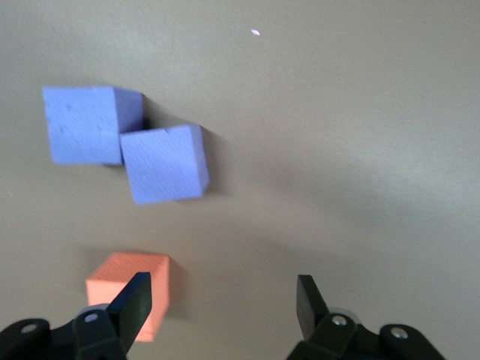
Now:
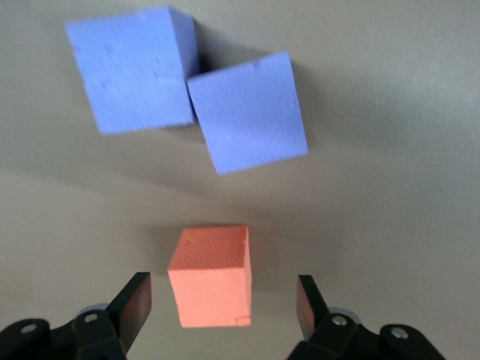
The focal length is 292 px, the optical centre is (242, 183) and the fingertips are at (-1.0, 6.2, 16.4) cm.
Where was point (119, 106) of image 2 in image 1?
[69, 146]
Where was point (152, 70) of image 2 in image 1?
[97, 124]
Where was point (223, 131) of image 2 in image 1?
[141, 173]
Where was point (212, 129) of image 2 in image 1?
[134, 170]
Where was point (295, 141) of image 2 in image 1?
[191, 185]
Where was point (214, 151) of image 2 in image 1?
[134, 186]
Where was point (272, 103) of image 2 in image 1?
[177, 157]
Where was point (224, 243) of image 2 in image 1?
[143, 266]
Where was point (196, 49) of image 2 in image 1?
[140, 114]
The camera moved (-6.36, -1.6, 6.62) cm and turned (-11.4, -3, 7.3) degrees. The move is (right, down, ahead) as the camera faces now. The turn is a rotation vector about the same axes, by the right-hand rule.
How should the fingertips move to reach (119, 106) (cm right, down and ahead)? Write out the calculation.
Same point in image 1: (69, 146)
Lens distortion: small
With the camera's turn undone = (69, 146) rotated by (11.4, 3, -7.3) degrees = (76, 109)
Shift in x = 76 - 119 = -43 px
Pixels from centre = 76 - 242 = -166 px
Depth = (focal length · move right - pixels from centre · move ahead) / shift = (292 · (-6.36) - (-166) · 6.62) / (-43) = (-1857.12 - (-1098.92)) / (-43) = -758.2 / (-43) = 17.6 cm
Right of the camera = (x - centre x) · depth / focal length = (119 - 242) · 17.6 / 292 = -7.4 cm
Down from the camera = (y - centre y) · depth / focal length = (106 - 183) · 17.6 / 292 = -4.6 cm
Offset = (right, down, depth) - fingertips = (-7.4, -4.6, 17.6) - (-1.0, 6.2, 16.4) = (-6.4, -10.8, 1.2) cm
Would closing now pinch that exact spot? no
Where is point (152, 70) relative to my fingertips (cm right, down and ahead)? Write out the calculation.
Same point in image 1: (97, 124)
Lens distortion: small
With the camera's turn undone = (97, 124) rotated by (11.4, 3, -7.3) degrees = (98, 82)
Shift in x = 98 - 152 = -54 px
Pixels from centre = 98 - 242 = -144 px
Depth = (focal length · move right - pixels from centre · move ahead) / shift = (292 · (-6.36) - (-144) · 6.62) / (-54) = (-1857.12 - (-953.28)) / (-54) = -903.84 / (-54) = 16.7 cm
Right of the camera = (x - centre x) · depth / focal length = (152 - 242) · 16.7 / 292 = -5.1 cm
Down from the camera = (y - centre y) · depth / focal length = (70 - 183) · 16.7 / 292 = -6.5 cm
Offset = (right, down, depth) - fingertips = (-5.1, -6.5, 16.7) - (-1.0, 6.2, 16.4) = (-4.1, -12.7, 0.3) cm
Would closing now pinch that exact spot? no
